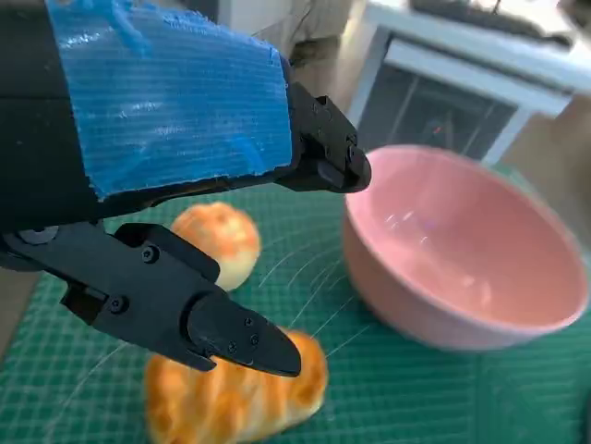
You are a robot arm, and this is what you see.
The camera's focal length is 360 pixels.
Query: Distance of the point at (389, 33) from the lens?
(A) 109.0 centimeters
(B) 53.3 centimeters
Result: A
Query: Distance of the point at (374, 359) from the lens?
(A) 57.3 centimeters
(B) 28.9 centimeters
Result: B
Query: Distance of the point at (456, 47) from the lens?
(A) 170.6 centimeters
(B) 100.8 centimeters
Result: B
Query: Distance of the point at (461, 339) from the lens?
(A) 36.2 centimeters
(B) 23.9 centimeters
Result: B
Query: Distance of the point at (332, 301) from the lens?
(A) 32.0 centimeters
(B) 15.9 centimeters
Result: A
